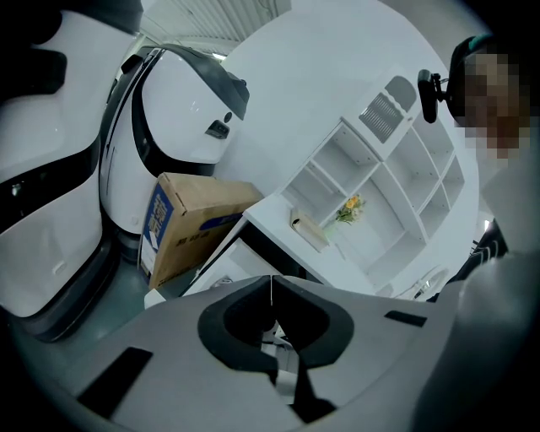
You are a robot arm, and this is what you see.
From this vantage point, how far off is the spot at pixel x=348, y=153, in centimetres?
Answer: Around 71.3cm
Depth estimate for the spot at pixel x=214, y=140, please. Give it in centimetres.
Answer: Around 54.2cm
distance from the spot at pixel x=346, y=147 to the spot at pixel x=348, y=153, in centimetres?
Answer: Around 7.0cm
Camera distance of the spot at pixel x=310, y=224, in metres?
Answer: Around 0.492m
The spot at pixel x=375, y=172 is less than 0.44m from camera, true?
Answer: No
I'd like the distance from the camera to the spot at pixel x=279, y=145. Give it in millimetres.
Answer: Around 817mm
